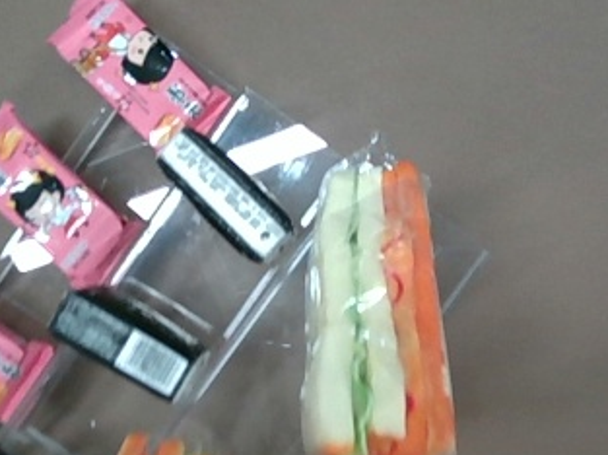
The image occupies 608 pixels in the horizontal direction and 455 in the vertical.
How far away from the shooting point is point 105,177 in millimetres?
519

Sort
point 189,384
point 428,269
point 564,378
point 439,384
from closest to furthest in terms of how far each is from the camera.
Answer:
point 439,384, point 428,269, point 189,384, point 564,378

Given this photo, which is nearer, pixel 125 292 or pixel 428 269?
pixel 428 269

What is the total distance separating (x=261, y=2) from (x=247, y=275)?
0.18 meters

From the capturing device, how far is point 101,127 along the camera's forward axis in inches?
20.52

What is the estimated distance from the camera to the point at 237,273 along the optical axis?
0.51 meters

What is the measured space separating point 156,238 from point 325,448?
0.29 metres

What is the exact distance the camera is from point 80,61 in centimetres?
45.6

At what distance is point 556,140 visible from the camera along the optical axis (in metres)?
0.51

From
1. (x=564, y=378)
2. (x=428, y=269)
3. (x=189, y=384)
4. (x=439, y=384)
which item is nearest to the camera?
(x=439, y=384)

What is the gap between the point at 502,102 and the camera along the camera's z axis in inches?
20.02

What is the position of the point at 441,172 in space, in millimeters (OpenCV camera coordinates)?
(93, -36, 509)

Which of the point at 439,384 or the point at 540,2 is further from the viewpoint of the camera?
the point at 540,2

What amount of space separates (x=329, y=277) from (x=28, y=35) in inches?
13.15

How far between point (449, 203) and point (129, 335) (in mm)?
240

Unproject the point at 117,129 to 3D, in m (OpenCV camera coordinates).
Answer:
(-0.127, -0.066, 0.520)

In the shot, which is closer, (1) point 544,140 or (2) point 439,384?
(2) point 439,384

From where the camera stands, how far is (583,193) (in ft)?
1.65

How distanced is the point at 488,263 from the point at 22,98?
1.111 ft

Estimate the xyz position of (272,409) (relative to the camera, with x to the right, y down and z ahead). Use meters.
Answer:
(-0.021, 0.125, 0.506)

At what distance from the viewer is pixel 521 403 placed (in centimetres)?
50.0

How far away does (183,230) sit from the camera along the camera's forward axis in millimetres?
513

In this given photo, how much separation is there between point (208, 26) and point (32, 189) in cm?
16.4
